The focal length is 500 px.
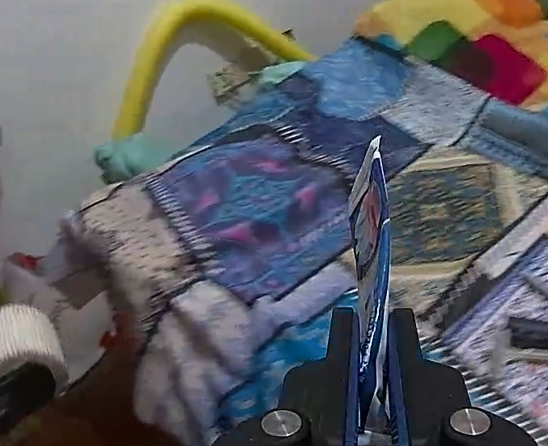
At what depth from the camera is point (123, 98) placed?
1.268m

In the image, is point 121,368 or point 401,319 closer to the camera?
point 401,319

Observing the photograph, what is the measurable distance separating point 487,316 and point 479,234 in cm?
10.5

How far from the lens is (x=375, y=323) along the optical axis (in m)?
0.107

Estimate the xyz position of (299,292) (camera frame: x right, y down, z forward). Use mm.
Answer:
(25, 71, 514)

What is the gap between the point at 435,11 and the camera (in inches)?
31.55

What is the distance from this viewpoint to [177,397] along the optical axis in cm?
53.3

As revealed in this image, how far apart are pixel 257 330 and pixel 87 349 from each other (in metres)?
0.773

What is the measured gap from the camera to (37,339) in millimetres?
173

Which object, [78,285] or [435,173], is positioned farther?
[78,285]

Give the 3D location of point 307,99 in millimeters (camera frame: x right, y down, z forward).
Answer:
(51, -199, 792)

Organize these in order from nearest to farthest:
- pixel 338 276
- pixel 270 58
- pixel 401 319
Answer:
pixel 401 319, pixel 338 276, pixel 270 58

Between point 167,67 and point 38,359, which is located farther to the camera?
point 167,67

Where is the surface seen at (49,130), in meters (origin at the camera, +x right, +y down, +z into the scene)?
(-0.580, -0.225, 1.173)

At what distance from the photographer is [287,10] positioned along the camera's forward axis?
4.841 ft

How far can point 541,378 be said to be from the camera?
1.191ft

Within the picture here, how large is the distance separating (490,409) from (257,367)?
218mm

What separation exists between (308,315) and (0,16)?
3.298 feet

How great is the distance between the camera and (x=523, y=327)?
376 millimetres

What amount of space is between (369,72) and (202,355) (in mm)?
579

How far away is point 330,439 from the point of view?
7.7 centimetres

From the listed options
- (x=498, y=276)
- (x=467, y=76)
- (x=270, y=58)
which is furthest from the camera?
(x=270, y=58)

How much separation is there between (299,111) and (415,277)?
37.4 cm
